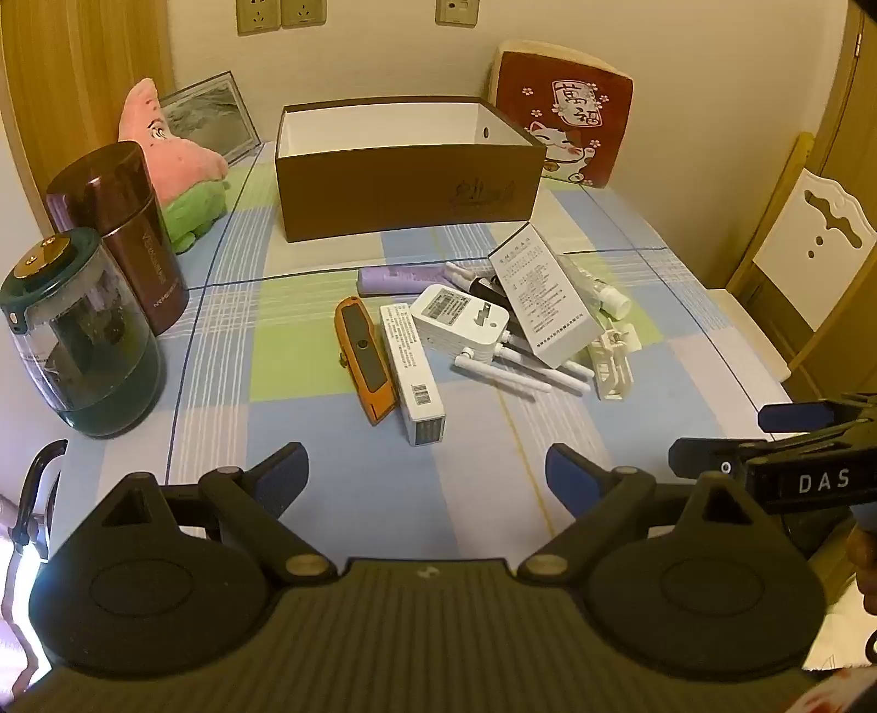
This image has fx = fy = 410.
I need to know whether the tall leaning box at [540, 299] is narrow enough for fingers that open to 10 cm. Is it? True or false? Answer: true
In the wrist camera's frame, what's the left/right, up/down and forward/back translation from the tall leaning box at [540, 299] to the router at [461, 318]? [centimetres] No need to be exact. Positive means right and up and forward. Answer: [-7, -2, 2]
